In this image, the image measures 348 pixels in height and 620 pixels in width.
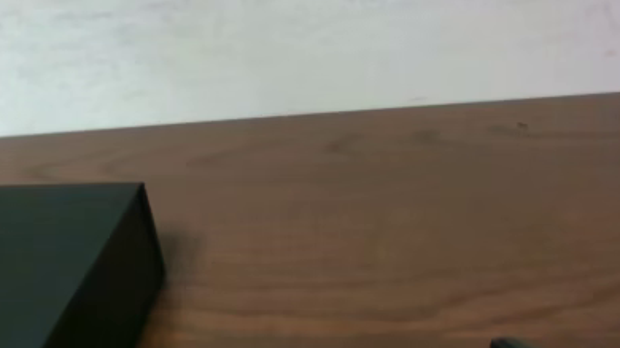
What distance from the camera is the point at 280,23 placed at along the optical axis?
22.50 inches

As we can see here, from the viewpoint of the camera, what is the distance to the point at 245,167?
0.51 metres

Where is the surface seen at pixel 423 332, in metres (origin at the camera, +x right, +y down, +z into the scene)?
(0.067, 0.096, 0.320)

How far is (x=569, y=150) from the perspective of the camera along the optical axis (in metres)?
0.51

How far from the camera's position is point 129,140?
58.5cm

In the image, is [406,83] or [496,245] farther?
[406,83]

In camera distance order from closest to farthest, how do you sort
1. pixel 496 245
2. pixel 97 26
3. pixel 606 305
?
pixel 606 305 → pixel 496 245 → pixel 97 26

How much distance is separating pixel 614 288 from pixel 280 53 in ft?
1.27

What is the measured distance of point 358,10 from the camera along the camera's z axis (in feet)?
1.87

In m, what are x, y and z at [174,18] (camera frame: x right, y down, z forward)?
(-0.151, -0.173, 0.561)

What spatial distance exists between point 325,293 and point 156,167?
0.26 metres

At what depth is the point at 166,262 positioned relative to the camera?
38.6cm

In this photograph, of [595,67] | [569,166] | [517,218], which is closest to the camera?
[517,218]

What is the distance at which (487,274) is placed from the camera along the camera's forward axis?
0.36 m

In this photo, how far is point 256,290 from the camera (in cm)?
35.6

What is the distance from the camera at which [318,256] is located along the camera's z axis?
0.39m

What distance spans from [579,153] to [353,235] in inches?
9.22

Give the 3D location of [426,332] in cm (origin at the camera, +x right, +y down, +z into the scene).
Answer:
(6.9, 9.6, 32.0)

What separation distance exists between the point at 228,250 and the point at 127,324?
0.365ft

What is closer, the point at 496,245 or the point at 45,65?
the point at 496,245

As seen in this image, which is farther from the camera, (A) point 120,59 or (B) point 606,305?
(A) point 120,59

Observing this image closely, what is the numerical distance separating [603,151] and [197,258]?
37.1 cm

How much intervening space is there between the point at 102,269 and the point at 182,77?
36.7cm
